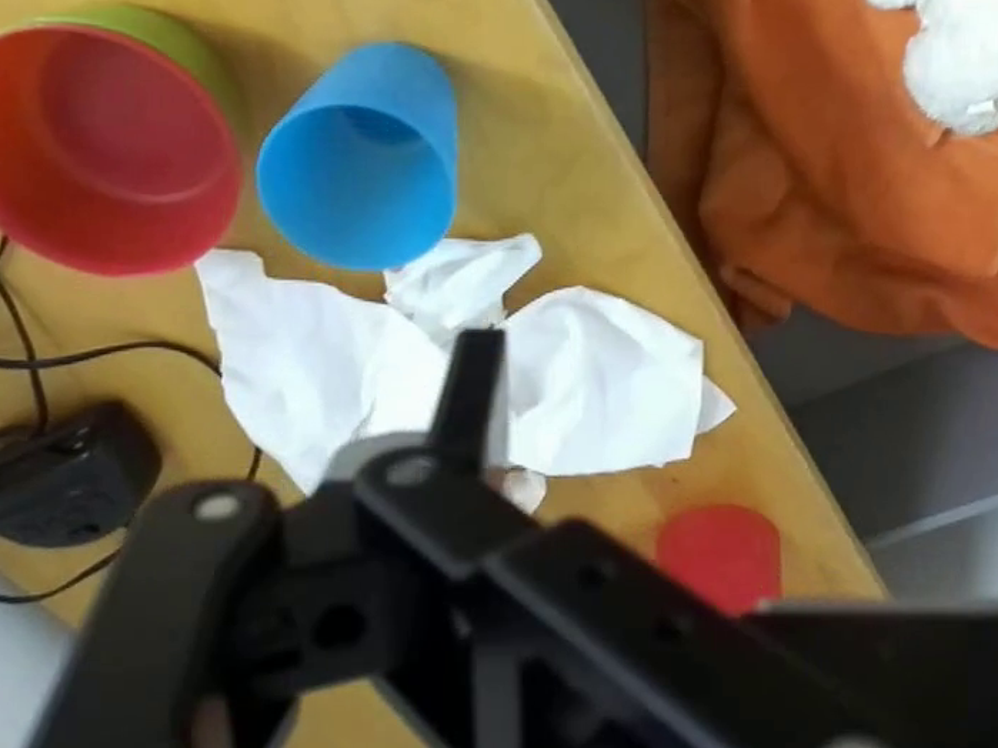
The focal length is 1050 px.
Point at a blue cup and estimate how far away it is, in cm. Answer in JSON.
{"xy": [360, 149], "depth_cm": 47.5}
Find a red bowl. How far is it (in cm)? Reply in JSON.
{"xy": [94, 160], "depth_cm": 48.0}
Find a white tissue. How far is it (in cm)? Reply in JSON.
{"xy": [334, 360], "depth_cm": 53.2}
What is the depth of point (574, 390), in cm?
52.9
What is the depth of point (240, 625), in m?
0.098
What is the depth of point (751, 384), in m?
0.568
